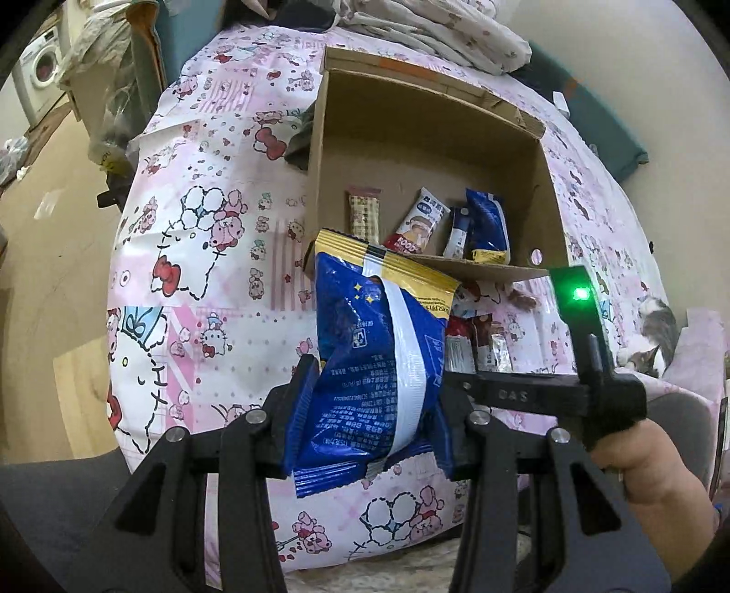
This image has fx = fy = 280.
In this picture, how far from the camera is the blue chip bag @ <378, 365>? 3.5 inches
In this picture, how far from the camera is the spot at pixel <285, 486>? 7.2 inches
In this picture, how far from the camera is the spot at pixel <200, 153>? 11.3 inches
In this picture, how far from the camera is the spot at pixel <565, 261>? 10.5 inches
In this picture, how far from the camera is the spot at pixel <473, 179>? 14.2 inches
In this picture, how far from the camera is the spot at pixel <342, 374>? 3.7 inches
